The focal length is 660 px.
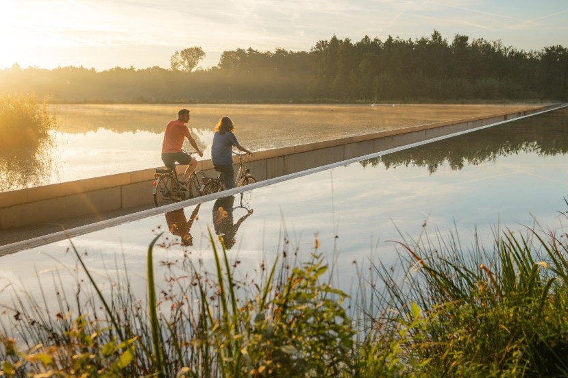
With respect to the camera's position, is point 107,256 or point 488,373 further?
point 107,256

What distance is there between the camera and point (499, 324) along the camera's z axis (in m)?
4.38

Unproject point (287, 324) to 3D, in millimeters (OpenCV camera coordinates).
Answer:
(17, 686, 3345)

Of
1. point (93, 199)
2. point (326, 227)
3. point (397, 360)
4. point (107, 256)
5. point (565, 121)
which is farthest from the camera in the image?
point (565, 121)

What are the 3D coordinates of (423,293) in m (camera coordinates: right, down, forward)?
(1.25, 0.94, 5.96)

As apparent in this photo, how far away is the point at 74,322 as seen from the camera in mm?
3212

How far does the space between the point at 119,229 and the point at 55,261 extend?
6.50ft

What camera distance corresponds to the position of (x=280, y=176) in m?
16.4

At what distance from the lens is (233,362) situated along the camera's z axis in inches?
127

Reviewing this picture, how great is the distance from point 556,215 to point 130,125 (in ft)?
123

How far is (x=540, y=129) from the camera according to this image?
36027 millimetres

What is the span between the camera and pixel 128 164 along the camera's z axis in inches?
805

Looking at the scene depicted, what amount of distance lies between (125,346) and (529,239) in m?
6.60

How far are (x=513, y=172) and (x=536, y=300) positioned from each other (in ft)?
41.6

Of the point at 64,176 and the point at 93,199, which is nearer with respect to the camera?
the point at 93,199

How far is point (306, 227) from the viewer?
9239 millimetres

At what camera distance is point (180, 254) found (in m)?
7.81

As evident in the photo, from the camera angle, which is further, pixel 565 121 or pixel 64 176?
pixel 565 121

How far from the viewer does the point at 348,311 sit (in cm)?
549

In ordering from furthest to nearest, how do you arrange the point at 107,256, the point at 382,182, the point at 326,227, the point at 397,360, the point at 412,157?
1. the point at 412,157
2. the point at 382,182
3. the point at 326,227
4. the point at 107,256
5. the point at 397,360

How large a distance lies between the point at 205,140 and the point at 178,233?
23729mm

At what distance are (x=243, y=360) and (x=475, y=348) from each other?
6.02 ft

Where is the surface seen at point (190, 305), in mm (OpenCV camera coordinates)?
(-522, 650, 3688)
